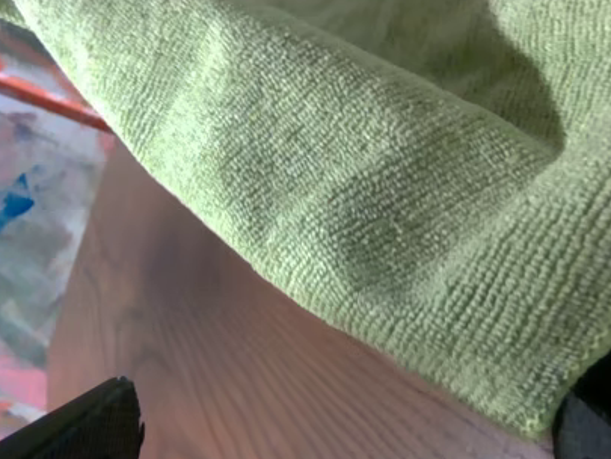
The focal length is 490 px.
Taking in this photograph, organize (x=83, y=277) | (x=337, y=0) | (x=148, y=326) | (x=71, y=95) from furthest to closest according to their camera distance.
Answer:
(x=71, y=95)
(x=83, y=277)
(x=148, y=326)
(x=337, y=0)

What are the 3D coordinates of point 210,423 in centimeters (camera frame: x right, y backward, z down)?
(-4.5, -23.7, 9.3)

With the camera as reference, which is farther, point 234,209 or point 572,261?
point 234,209

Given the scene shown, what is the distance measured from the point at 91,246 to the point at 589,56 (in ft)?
2.493

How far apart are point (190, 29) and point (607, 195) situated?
0.113 metres

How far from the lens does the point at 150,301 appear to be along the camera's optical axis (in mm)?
391

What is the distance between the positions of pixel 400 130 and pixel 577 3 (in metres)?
0.056

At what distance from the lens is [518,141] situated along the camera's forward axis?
0.348 feet

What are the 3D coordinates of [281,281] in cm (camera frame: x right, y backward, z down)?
(-0.6, -11.7, 1.2)

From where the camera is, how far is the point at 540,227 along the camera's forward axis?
8.6 centimetres

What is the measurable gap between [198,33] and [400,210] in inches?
3.02

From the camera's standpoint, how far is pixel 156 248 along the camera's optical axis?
41.7cm

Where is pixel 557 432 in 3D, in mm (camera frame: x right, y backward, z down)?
(47, -87, 38)

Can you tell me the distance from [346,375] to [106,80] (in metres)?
0.120

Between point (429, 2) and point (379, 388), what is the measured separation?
0.429 ft

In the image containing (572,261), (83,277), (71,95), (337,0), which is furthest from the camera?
(71,95)

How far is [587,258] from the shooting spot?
0.081m

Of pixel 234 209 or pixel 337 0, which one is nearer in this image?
pixel 234 209

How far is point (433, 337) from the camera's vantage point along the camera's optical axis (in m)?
0.094

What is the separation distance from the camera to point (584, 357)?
8.2 cm

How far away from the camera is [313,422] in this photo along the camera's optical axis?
0.168 meters

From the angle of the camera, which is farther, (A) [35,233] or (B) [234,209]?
(A) [35,233]

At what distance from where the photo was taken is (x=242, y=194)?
0.125 meters
